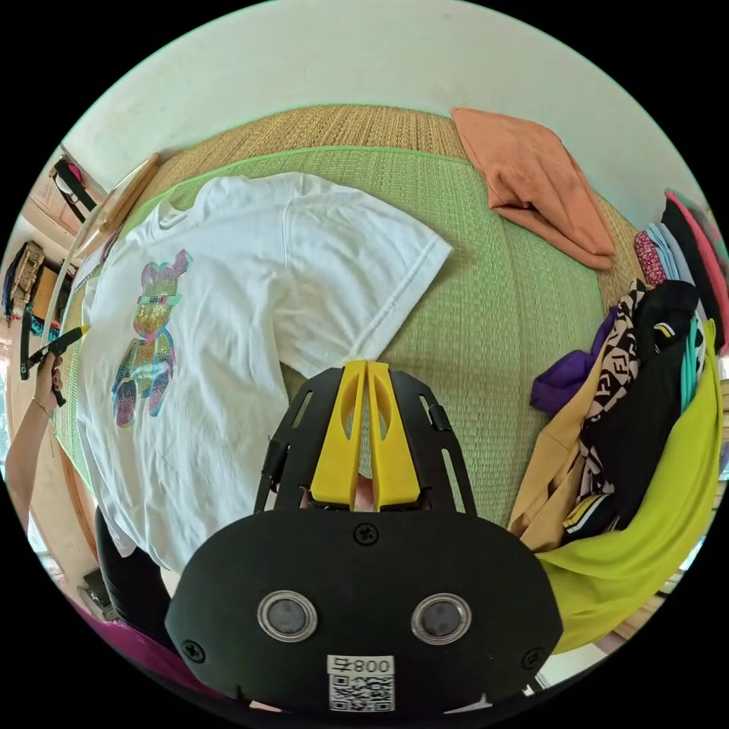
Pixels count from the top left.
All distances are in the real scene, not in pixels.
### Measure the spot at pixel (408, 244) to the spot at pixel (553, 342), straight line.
Roughly 7.9 in

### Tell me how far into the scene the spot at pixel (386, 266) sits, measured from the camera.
Roughly 7.8 in

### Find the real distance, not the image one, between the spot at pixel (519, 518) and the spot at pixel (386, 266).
Roughly 11.5 in

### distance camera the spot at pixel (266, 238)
Roughly 8.0 in

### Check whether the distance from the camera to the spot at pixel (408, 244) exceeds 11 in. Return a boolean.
False

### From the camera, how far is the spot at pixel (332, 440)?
Roughly 2.9 in

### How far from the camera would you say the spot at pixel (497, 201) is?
Roughly 7.1 in

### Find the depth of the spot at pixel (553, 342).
Roughly 7.4 in

